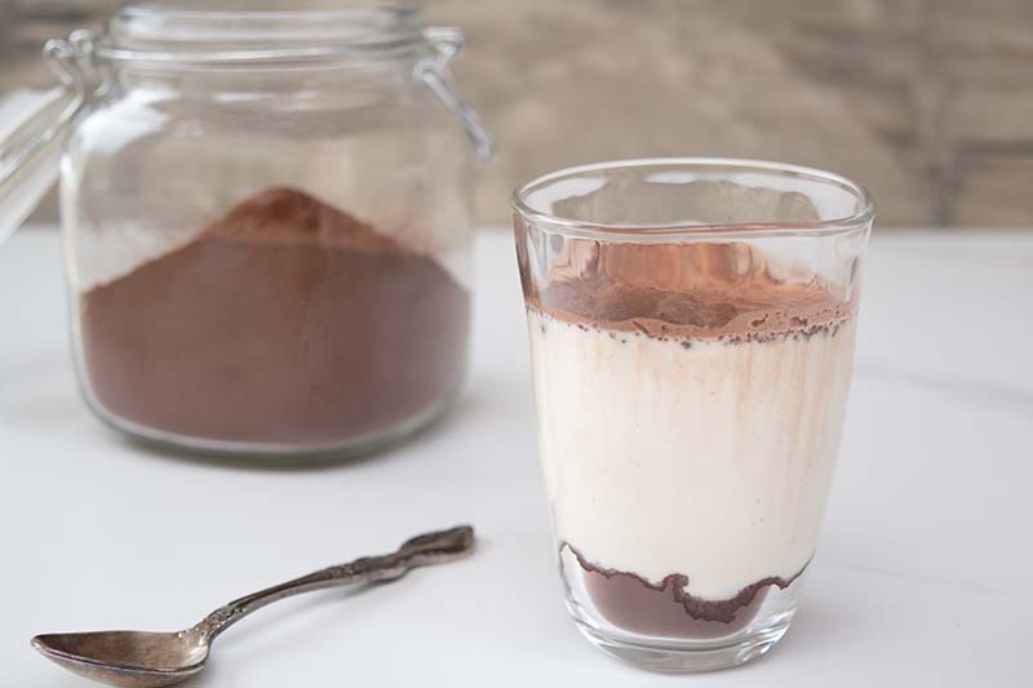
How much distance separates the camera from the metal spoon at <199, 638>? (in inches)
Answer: 17.6
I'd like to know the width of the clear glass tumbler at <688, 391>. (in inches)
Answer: 2.5
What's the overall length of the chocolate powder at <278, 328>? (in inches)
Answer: 3.9
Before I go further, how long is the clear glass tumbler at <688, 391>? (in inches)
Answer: 4.2
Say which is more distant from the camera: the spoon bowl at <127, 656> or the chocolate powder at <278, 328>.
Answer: chocolate powder
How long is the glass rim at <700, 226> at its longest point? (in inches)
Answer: 2.9
